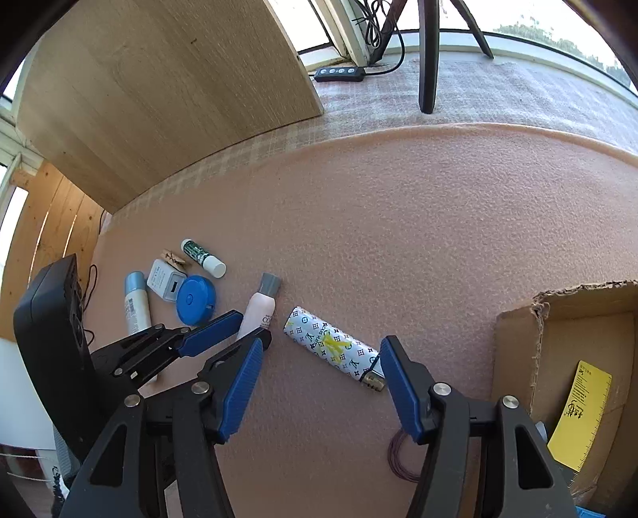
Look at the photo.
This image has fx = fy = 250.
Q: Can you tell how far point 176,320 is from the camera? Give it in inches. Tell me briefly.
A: Seen from the camera, point 176,320 lies at a depth of 9.2 inches.
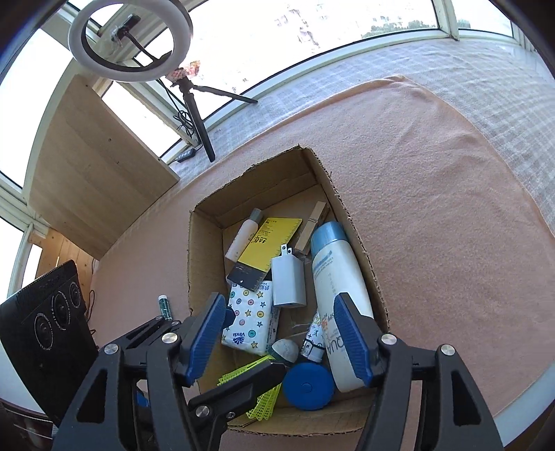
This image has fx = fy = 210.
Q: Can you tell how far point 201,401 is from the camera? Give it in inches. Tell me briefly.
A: Seen from the camera, point 201,401 lies at a depth of 2.9 inches.
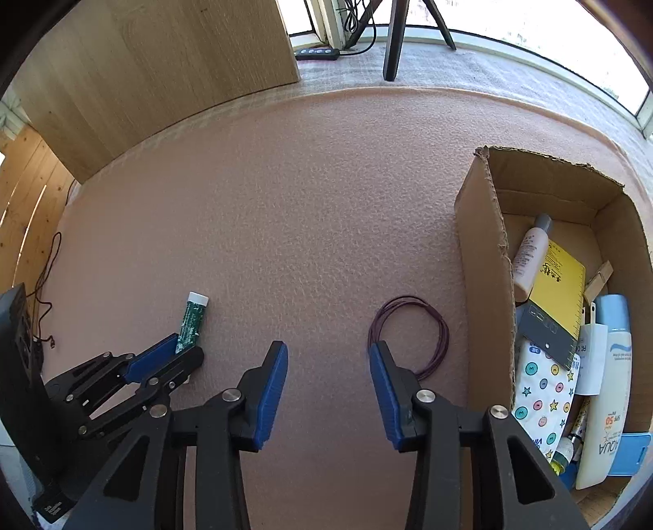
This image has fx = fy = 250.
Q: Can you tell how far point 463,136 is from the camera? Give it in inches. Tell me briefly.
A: Seen from the camera, point 463,136 lies at a depth of 7.1 inches.
